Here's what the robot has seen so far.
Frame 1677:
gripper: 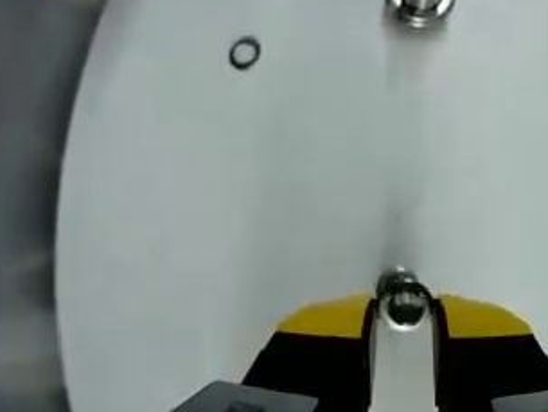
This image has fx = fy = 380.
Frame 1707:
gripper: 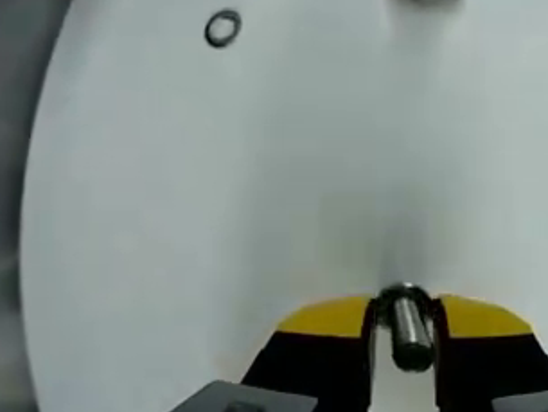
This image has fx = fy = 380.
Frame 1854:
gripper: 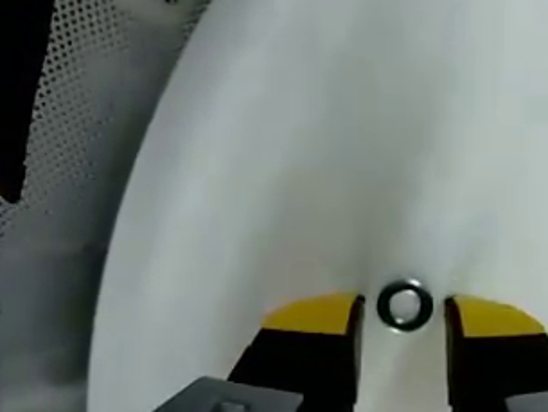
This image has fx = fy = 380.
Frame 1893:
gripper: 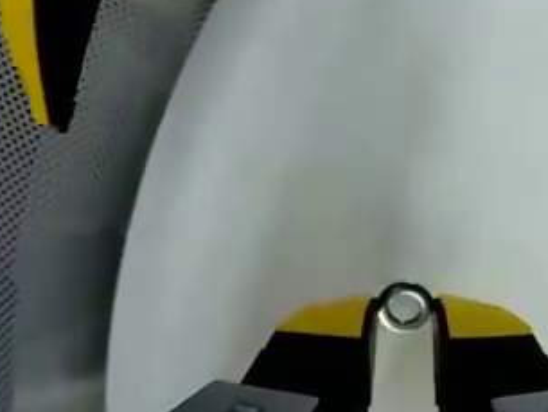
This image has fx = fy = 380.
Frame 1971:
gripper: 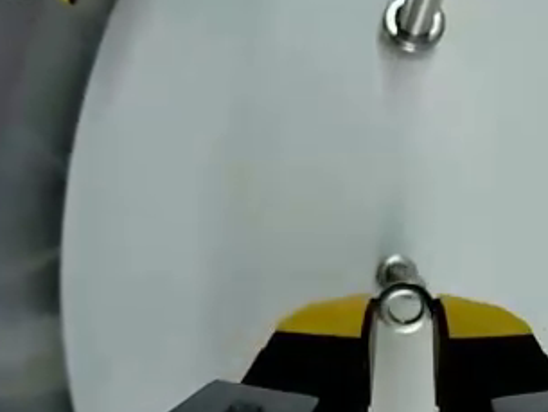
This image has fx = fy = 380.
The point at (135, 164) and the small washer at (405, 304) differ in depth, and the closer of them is the small washer at (405, 304).
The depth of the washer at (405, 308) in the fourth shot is 129 mm.
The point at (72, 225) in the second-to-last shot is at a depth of 201 mm.
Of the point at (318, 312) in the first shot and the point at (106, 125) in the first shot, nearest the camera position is the point at (318, 312) in the first shot.
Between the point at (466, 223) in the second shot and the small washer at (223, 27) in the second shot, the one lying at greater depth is the small washer at (223, 27) in the second shot.
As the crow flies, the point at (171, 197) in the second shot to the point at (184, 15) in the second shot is 85 mm.
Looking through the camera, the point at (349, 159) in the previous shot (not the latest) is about 141 mm away.
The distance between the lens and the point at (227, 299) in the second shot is 152 mm.
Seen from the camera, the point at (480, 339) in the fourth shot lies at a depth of 77 mm.
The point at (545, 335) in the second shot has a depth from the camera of 117 mm.
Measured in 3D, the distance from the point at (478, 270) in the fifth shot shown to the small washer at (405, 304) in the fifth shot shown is 81 mm.
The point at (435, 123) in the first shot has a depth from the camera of 164 mm.
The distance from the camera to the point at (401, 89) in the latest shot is 197 mm.
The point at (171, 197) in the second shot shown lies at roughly 161 mm from the camera.
